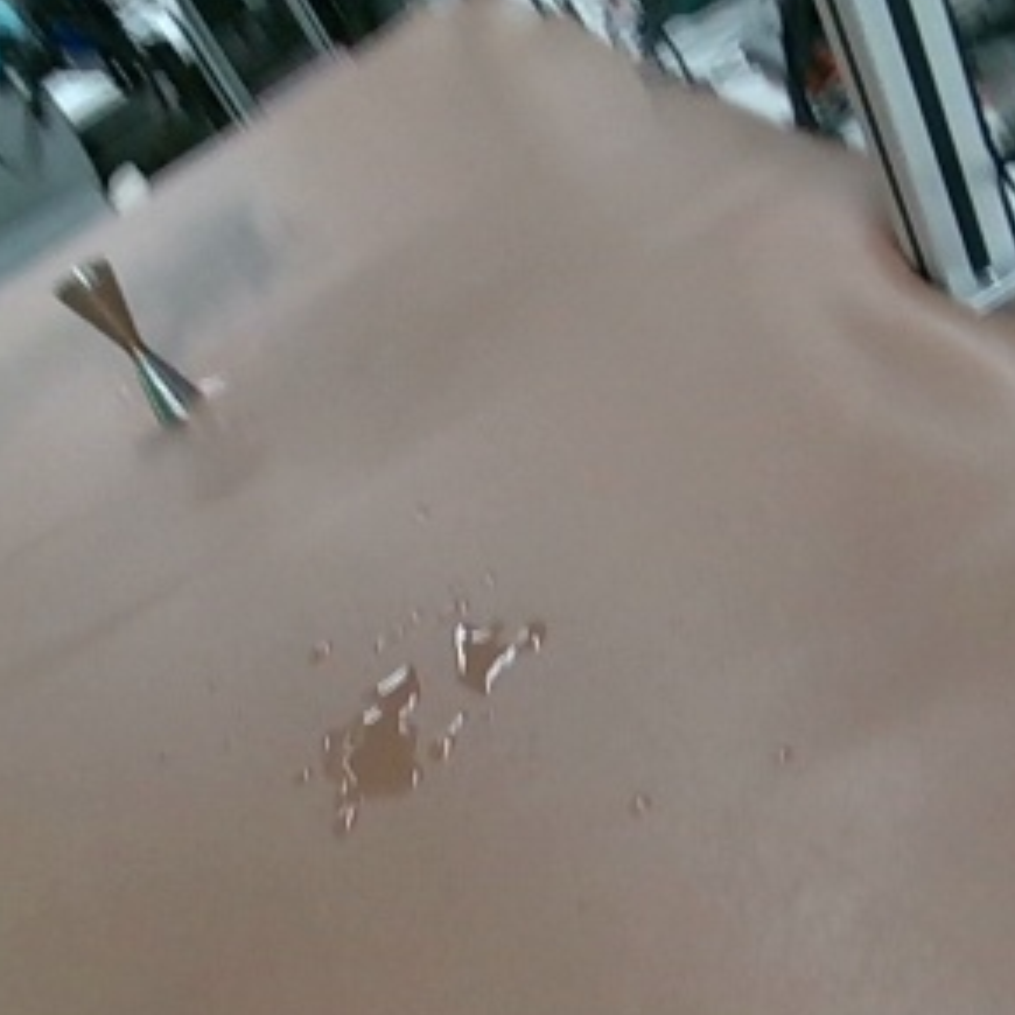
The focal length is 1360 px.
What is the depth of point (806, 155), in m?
0.84
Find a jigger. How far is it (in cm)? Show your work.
Location: (89, 292)
Opposite edges: (74, 268), (188, 410)
Apparent size = √((188 − 74)² + (410 − 268)²) = 182 px
True size ≈ 12.9 cm
Depth = focal length × true size / apparent size = 1360 × 12.9 / 182 = 96.4 cm
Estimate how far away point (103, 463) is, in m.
1.03
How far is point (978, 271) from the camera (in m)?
0.63
